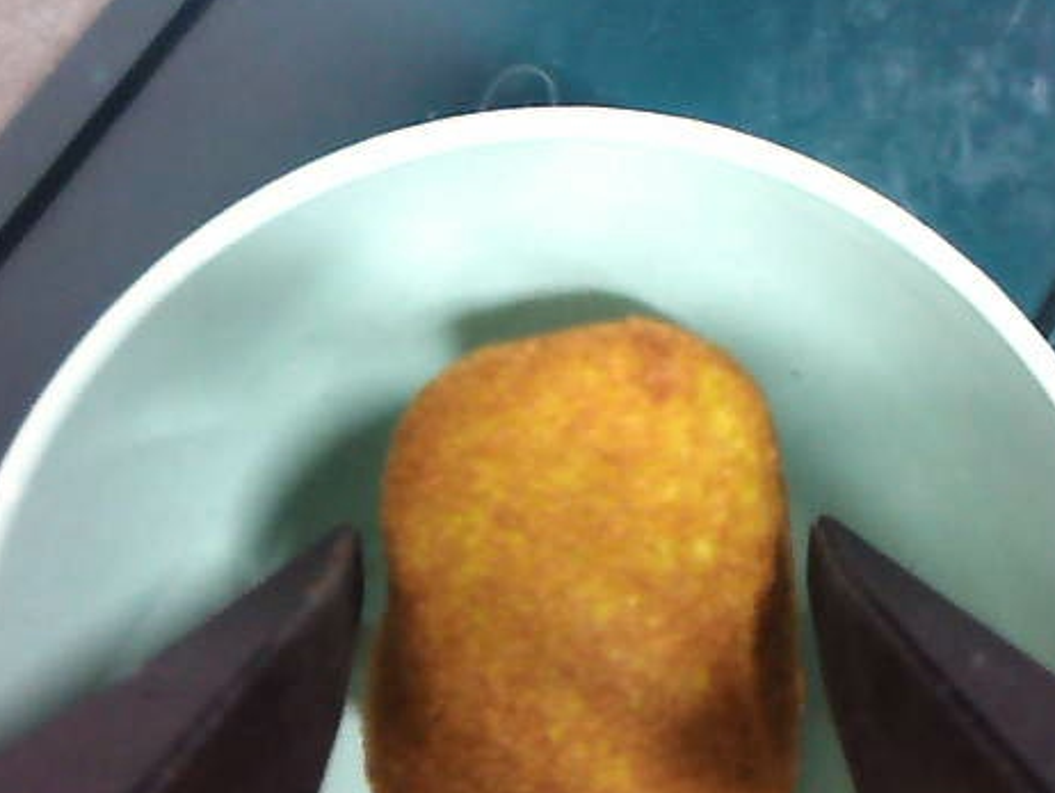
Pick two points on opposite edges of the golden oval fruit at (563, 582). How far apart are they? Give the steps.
Actual span ≈ 4.9 cm
Opposite edges: (389, 582), (793, 582)
Span in the image = 793 - 389 = 404 px
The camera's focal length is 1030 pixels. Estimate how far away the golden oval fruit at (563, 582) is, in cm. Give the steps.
Distance from the camera = focal length × actual span / span in the image = 1030 × 4.9 / 404 = 12.5 cm
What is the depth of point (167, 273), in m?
0.106
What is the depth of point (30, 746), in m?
0.078
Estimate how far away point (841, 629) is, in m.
0.108
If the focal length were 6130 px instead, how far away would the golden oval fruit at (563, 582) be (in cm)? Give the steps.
Distance from the camera = focal length × actual span / span in the image = 6130 × 4.9 / 404 = 74.3 cm
